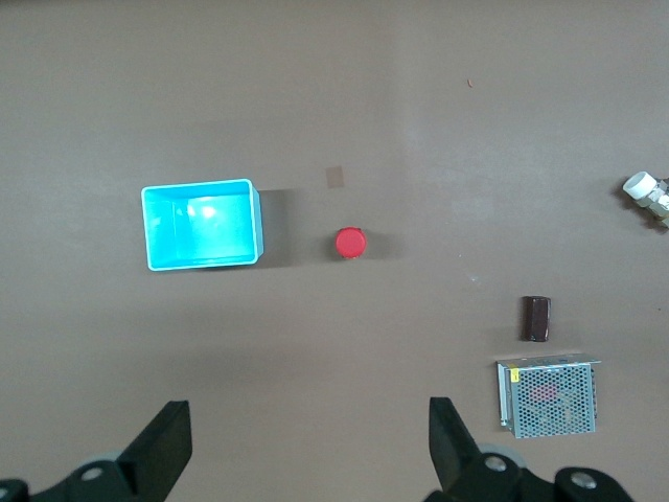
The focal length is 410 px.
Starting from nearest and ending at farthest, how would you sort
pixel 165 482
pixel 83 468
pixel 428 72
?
pixel 83 468
pixel 165 482
pixel 428 72

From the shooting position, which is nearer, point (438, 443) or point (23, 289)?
point (438, 443)

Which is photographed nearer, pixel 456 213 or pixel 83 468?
pixel 83 468

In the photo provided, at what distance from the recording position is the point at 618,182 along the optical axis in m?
0.567

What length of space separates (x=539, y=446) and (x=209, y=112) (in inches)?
26.86

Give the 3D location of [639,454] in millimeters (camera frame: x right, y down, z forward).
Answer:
(438, 289, 585)

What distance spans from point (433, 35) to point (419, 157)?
171mm

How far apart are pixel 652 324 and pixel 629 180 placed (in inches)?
8.24

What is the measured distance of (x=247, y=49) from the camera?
57.2 cm

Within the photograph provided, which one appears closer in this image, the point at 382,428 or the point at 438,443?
the point at 438,443

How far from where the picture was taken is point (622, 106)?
56.1cm

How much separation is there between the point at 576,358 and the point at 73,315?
2.414 feet

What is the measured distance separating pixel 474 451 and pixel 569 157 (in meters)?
0.570

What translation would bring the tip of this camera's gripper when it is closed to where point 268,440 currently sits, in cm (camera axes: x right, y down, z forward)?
(-9.3, 21.3, 43.6)

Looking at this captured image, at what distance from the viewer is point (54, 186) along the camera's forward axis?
1.938 feet

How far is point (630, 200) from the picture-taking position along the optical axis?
1.862ft

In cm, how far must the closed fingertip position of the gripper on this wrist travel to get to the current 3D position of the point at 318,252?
42.6

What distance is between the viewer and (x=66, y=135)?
0.587m

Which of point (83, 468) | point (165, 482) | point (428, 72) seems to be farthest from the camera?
point (428, 72)

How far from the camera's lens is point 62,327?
600 mm

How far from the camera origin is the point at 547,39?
55.9cm

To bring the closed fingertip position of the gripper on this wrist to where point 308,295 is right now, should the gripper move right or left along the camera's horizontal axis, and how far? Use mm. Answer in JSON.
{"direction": "left", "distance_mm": 31}

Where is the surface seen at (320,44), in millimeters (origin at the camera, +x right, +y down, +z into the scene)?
(-25, -298, 569)

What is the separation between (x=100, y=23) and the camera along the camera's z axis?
576 mm

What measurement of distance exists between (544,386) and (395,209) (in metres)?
0.317

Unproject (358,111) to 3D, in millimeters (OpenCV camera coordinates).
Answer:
(29, -204, 573)

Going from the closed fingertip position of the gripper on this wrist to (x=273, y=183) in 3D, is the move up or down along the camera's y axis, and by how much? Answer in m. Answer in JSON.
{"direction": "up", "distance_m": 0.166}
